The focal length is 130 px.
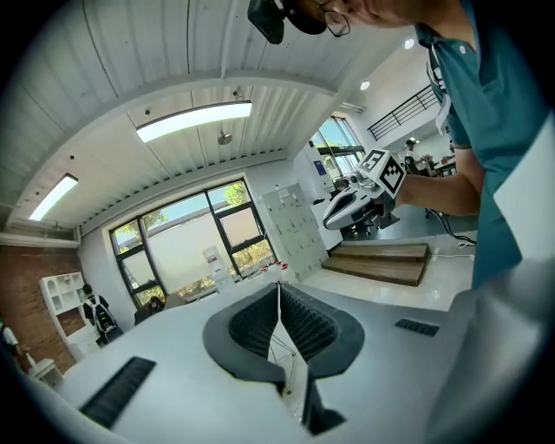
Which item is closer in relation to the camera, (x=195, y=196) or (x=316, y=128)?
(x=316, y=128)

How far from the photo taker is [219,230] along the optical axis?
314.3 centimetres

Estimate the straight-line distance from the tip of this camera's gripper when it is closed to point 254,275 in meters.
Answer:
3.315

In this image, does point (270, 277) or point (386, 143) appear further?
point (386, 143)

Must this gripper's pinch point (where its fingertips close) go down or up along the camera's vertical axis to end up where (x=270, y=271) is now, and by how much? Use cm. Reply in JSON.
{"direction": "down", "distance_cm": 119.5}

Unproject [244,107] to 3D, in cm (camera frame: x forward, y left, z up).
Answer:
(131.7, 41.8, 138.8)

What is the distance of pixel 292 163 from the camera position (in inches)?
151.51

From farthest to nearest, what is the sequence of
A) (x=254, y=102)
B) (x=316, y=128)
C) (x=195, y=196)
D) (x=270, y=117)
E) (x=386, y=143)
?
(x=386, y=143) > (x=195, y=196) > (x=316, y=128) > (x=270, y=117) > (x=254, y=102)

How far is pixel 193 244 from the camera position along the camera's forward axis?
2.910 m

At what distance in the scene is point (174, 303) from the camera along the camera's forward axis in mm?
2086

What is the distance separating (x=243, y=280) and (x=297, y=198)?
2.421 meters

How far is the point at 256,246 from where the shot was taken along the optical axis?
11.362 ft

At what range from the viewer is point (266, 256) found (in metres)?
3.526

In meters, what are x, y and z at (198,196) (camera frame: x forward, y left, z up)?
(3.111, 2.088, 0.572)

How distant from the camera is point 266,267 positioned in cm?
298.7

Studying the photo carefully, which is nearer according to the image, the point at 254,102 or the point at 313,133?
the point at 254,102

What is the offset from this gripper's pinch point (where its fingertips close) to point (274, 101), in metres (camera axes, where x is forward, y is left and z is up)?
(1.708, 0.062, 2.062)

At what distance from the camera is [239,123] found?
2.030 meters

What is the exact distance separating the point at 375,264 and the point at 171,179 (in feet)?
15.118

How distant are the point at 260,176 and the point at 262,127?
1.277 metres

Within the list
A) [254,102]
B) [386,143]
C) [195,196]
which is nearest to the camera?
[254,102]

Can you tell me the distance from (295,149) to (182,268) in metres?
4.292

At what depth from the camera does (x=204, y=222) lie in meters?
3.077

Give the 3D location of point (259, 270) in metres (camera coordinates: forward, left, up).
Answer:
(3.232, 0.463, -1.349)

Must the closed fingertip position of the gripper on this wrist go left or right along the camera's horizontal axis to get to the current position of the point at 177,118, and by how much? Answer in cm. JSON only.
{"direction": "left", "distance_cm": 112.2}

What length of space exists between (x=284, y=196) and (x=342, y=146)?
489.5cm

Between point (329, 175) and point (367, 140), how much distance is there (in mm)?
5144
